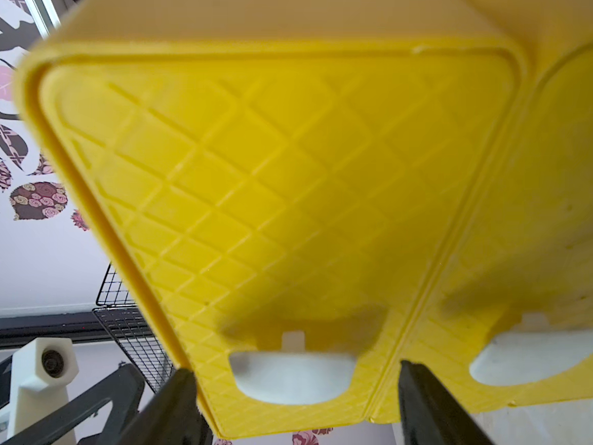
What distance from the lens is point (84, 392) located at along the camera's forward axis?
18.5cm

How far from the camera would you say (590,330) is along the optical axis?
10.3 cm

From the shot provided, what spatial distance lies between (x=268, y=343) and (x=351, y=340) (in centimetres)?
2.4

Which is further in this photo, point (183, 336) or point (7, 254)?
point (7, 254)

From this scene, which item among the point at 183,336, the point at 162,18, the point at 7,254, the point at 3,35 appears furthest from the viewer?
the point at 7,254

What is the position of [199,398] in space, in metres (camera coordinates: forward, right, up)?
(0.124, -0.033, -0.055)

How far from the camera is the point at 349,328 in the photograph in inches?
3.85

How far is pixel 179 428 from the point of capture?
79mm

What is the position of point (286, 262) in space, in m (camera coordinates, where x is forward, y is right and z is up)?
(0.075, -0.002, -0.008)

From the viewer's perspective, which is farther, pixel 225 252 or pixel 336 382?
pixel 336 382

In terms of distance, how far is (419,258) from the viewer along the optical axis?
0.077 meters

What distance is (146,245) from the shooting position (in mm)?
69

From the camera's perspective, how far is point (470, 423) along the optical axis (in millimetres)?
72

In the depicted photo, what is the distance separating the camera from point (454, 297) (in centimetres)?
9.0

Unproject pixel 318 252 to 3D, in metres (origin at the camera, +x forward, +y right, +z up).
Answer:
(0.073, 0.005, -0.006)

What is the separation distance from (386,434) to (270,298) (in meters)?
0.757

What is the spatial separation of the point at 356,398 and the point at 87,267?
73.6cm

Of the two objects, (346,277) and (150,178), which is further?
(346,277)

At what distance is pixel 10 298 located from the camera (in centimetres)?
78.7

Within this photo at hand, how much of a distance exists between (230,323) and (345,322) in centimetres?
3.0

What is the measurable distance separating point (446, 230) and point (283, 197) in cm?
3.4

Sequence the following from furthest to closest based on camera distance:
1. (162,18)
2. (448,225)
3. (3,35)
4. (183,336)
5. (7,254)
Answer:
(7,254) > (3,35) > (183,336) > (448,225) > (162,18)

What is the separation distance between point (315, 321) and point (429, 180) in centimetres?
4.9
